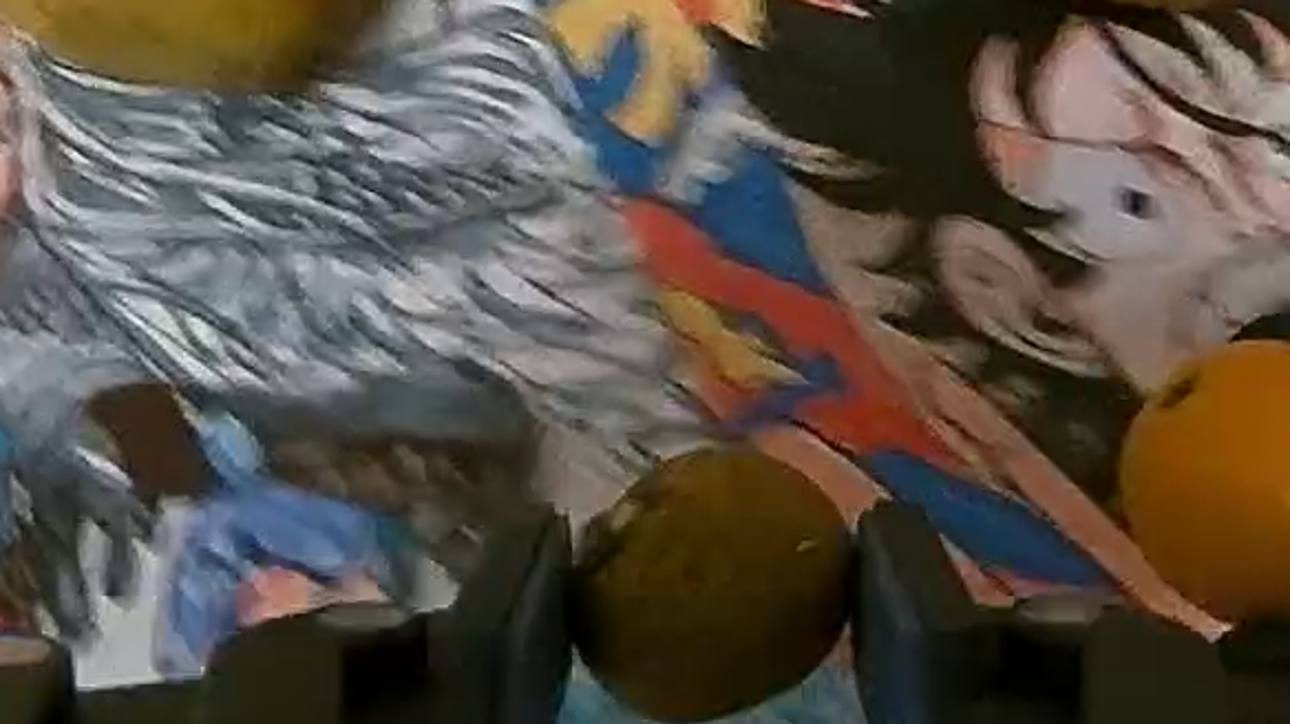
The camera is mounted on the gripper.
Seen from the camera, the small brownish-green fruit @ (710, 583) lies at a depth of 0.151m.
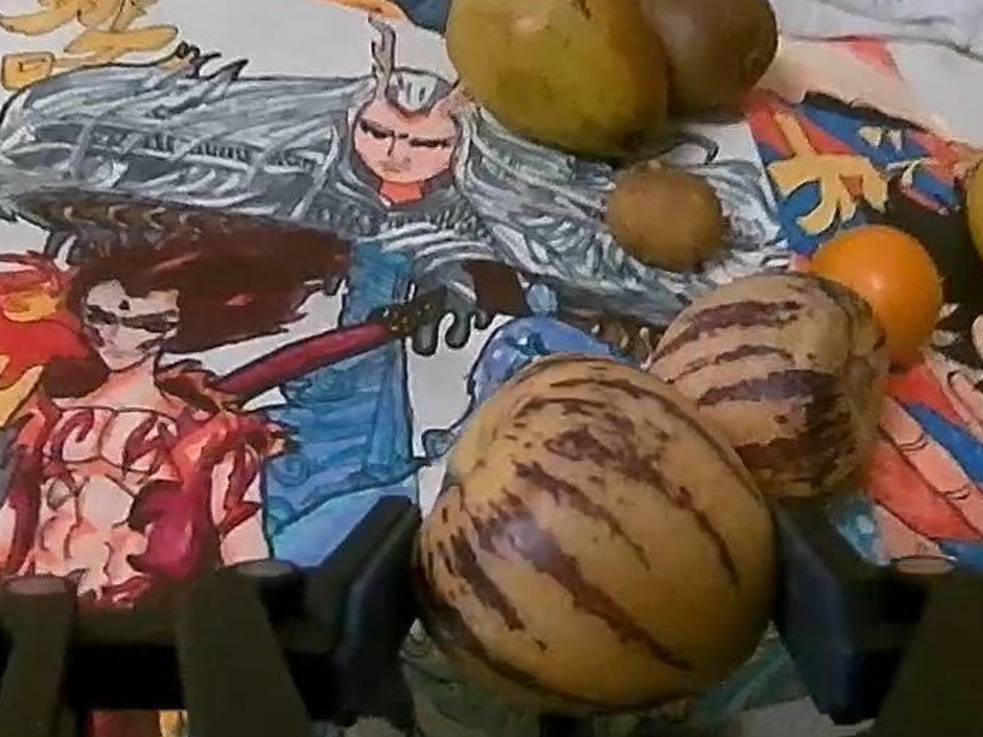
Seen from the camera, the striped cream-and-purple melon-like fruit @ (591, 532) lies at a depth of 0.124m.
